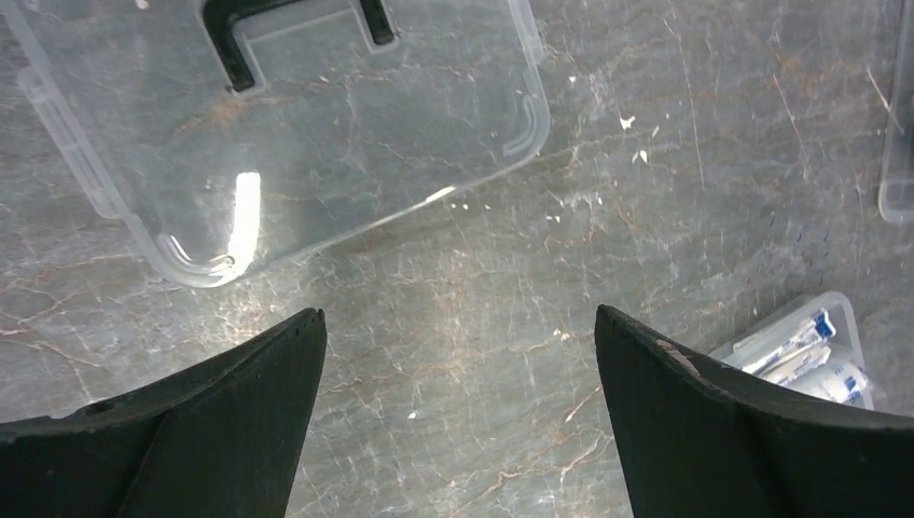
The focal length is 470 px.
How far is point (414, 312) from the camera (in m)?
0.277
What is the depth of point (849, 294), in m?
0.381
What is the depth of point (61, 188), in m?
0.218
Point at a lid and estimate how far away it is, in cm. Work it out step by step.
Pixel: (261, 123)
Edges: (55, 143), (542, 143)
Size in the image = 542 - 55 = 487 px
Real size ≈ 24.7 cm
Depth = focal length × real size / size in the image = 470 × 24.7 / 487 = 23.8 cm
